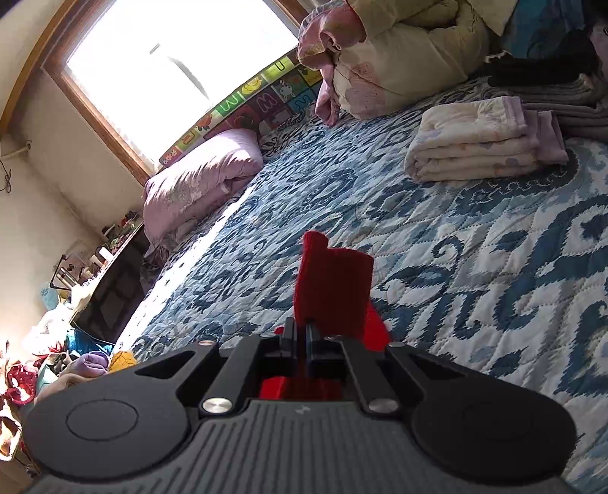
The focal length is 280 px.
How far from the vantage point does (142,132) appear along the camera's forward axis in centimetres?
163.2

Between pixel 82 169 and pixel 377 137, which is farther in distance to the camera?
pixel 82 169

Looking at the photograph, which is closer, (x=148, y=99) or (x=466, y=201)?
(x=466, y=201)

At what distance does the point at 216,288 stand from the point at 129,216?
1657 mm

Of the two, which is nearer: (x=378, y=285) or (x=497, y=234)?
(x=497, y=234)

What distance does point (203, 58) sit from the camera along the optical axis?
1405 millimetres

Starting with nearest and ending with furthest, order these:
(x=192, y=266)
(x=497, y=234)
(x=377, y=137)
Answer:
(x=497, y=234)
(x=377, y=137)
(x=192, y=266)

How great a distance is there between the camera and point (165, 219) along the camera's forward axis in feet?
4.006

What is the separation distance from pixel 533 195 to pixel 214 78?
1.829m

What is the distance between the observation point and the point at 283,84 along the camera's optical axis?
1445 mm

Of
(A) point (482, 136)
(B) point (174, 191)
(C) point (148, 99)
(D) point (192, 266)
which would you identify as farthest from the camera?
(C) point (148, 99)

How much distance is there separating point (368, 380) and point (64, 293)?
203.8 centimetres

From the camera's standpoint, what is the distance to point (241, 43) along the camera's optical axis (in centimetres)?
137.7

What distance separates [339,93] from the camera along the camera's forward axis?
34.04 inches

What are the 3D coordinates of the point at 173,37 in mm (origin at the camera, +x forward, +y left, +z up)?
(1291, 829, 1439)

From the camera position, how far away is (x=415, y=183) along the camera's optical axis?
0.424 m

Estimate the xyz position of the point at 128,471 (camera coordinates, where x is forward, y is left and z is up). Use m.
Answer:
(0.032, 0.030, -0.038)

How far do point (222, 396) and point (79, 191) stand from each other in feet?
8.263

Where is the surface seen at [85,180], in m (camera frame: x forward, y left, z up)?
(1.703, 1.695, 0.605)

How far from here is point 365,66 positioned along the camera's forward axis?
2.150ft

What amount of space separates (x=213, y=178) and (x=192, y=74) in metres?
0.932

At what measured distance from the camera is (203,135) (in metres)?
1.587

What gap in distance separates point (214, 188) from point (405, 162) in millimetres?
981
